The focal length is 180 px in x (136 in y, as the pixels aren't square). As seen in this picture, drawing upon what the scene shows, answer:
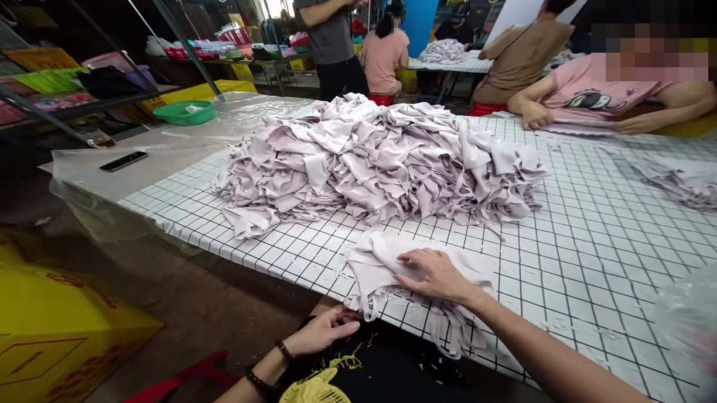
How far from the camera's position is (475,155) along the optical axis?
1.456 feet

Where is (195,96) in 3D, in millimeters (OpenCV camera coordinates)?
(-1393, -1189, 1537)

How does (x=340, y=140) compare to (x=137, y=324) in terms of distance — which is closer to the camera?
(x=340, y=140)

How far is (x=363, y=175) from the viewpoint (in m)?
0.455

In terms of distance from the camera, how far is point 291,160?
1.556 feet

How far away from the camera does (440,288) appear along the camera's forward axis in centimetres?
30.1

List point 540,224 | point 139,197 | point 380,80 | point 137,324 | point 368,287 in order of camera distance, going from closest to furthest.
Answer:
point 368,287
point 540,224
point 139,197
point 137,324
point 380,80

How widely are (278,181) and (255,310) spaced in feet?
3.367

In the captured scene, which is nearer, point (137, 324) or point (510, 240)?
point (510, 240)

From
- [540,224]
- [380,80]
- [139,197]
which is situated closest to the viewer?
[540,224]

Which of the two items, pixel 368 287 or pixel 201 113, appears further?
pixel 201 113

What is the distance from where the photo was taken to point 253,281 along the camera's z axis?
1.047 meters

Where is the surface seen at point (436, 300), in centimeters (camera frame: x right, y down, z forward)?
(15.0, 25.7, 35.8)

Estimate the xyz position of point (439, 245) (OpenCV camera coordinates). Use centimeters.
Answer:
(19.4, 14.4, 45.2)

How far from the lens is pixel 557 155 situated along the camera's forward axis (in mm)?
739

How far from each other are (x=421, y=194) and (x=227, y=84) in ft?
6.849

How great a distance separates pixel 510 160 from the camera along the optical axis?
18.02 inches

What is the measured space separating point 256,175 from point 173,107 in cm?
105.7

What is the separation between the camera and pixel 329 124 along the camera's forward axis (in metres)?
0.497

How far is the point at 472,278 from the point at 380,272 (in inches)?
7.56

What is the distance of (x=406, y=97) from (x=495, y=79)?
1.449 metres

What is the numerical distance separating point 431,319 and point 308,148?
0.552 meters

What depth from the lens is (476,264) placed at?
41.7cm
